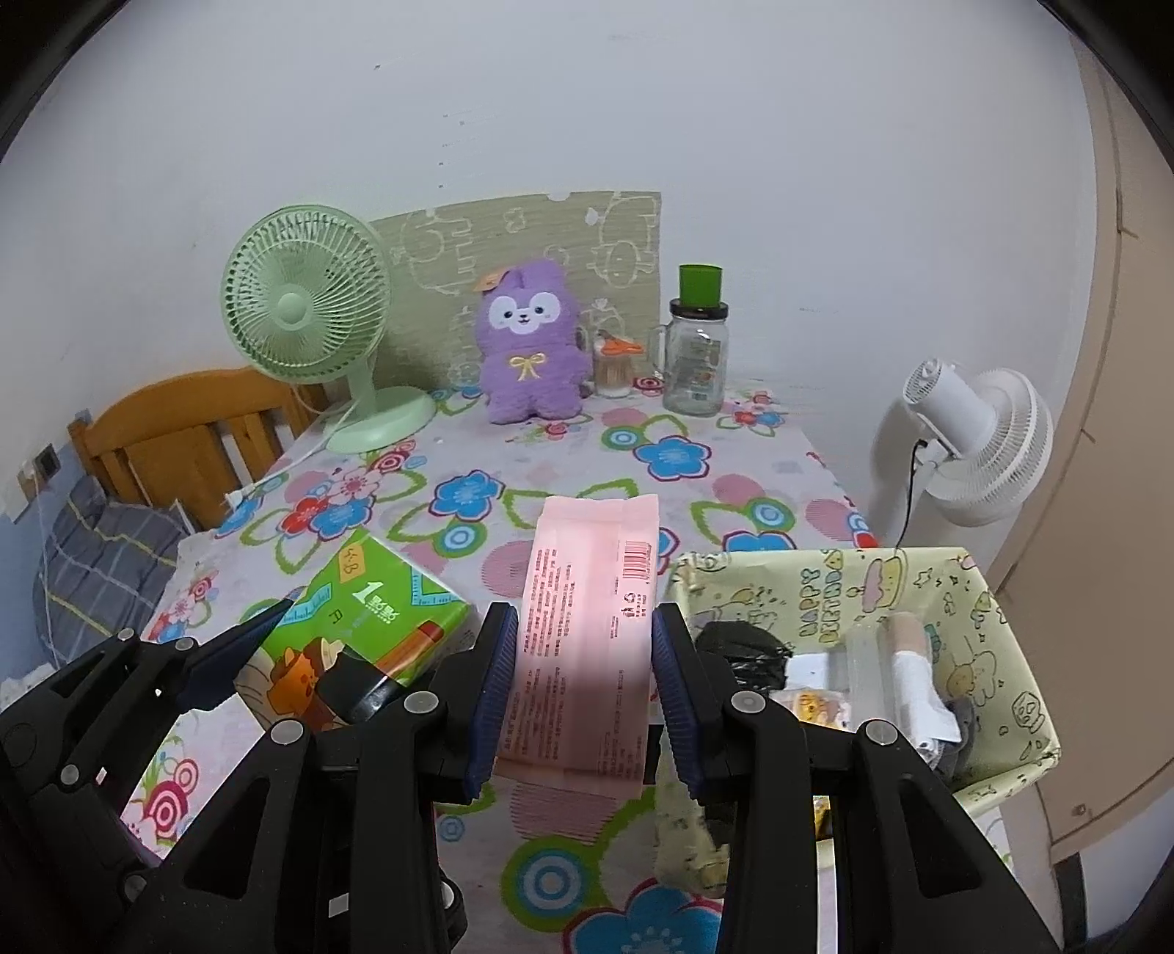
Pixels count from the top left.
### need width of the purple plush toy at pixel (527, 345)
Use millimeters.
Approximately 129 millimeters.

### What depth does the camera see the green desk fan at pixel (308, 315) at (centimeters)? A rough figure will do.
Approximately 38 centimeters.

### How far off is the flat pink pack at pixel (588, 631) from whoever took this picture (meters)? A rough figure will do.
Approximately 0.12 meters.

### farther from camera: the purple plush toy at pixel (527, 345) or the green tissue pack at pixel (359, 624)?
The purple plush toy.

